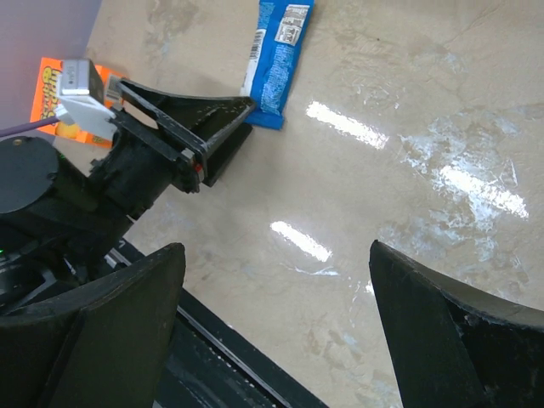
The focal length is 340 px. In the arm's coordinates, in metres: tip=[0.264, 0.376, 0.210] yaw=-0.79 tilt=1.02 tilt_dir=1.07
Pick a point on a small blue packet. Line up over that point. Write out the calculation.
Small blue packet: pixel (282, 25)
Spot straight below the gripper: (364, 242)
Error right in the picture ≈ -0.070 m
Error up in the picture ≈ 0.219 m
Picture right, in the arm's axes = (cos(yaw), sin(yaw)) = (cos(-0.79), sin(-0.79)) = (0.704, -0.710)
Picture up, in the arm's axes = (-sin(yaw), cos(yaw)) = (0.710, 0.704)
Move = error right × picture right + error up × picture up = -0.070 × (0.704, -0.710) + 0.219 × (0.710, 0.704) = (0.106, 0.204) m
Goal = tip + move = (0.264, 0.376) + (0.106, 0.204) = (0.370, 0.580) m
Distance to move = √(0.106² + 0.204²) = 0.230 m
Lined up before the move (within 0.02 m)? 0.230 ≥ 0.02, so no
